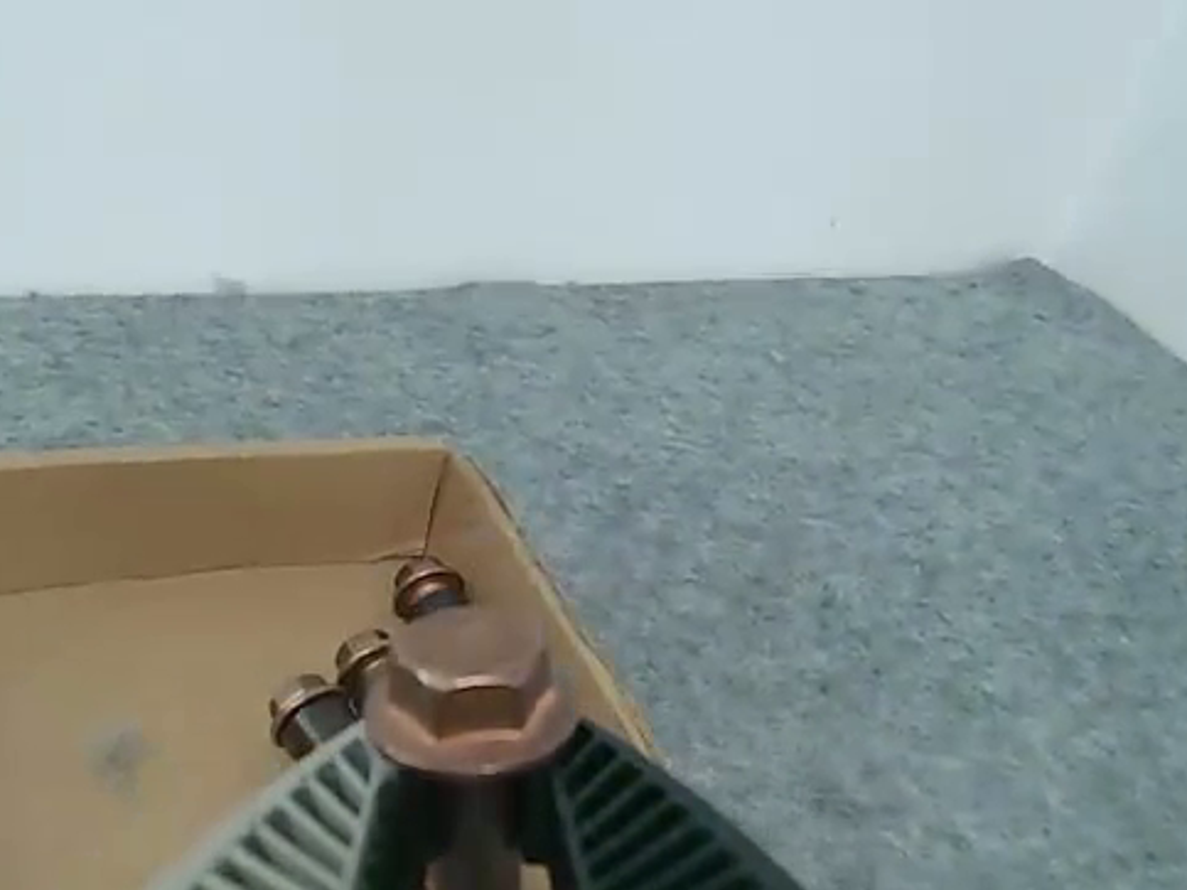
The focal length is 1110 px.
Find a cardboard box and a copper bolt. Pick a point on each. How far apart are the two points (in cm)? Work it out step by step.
Cardboard box: at (65, 633), depth ≈ 28.1 cm
Copper bolt: at (431, 583), depth ≈ 30.2 cm
Difference across the image ≈ 9.0 cm
Depth difference = 30.2 − 28.1 = 2.1 cm
Straight-line distance = √(difference across the image² + depth difference²) = √(9.0² + 2.1²) = 9.2 cm
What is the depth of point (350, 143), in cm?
39.0
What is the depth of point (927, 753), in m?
0.34
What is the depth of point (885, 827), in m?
0.31
